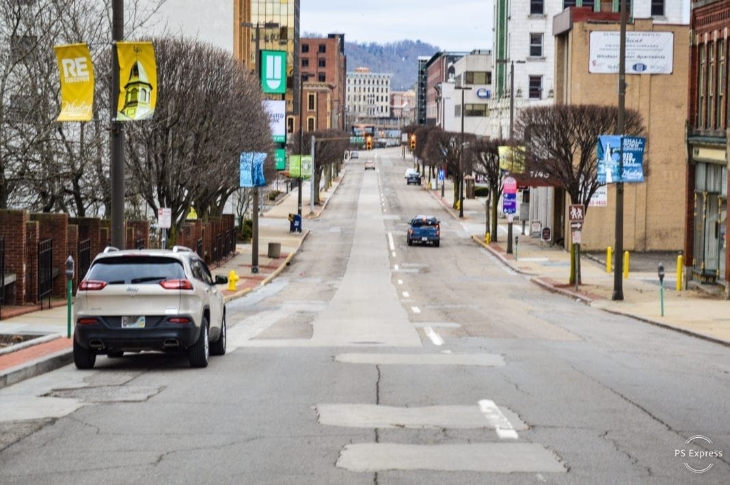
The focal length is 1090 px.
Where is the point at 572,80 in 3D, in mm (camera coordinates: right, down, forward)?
(11214, -8775, 58969)

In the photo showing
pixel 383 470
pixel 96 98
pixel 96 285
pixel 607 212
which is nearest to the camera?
pixel 383 470

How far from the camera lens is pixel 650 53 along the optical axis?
57.9 meters

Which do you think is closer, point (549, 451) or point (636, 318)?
point (549, 451)

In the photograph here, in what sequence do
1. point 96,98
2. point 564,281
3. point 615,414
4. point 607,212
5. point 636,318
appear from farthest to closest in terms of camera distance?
1. point 607,212
2. point 564,281
3. point 96,98
4. point 636,318
5. point 615,414

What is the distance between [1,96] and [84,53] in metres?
2.19

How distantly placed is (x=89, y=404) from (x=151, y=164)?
90.5 ft

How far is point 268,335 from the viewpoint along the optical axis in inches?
887

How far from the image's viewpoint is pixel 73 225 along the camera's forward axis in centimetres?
2962

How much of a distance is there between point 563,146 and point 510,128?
10101 millimetres

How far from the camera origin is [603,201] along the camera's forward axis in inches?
2110

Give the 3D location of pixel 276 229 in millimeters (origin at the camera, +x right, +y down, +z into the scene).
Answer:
(-6172, -929, 76062)

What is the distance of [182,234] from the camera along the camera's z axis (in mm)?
43750

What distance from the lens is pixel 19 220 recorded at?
80.8 ft

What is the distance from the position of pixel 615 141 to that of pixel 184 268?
22.1 metres

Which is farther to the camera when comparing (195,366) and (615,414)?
(195,366)

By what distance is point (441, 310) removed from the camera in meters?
31.1

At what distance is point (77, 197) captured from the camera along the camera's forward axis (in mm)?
35000

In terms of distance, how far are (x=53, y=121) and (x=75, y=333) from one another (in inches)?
343

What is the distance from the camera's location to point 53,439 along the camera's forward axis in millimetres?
10250

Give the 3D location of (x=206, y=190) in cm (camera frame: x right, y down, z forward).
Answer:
(-705, -232, 4838)

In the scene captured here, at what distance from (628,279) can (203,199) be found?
808 inches

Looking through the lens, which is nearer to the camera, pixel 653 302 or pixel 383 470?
pixel 383 470
